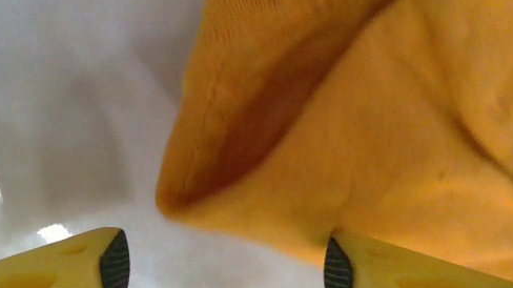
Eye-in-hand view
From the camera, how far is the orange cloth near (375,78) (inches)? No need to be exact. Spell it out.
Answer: four inches
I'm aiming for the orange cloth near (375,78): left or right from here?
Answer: right
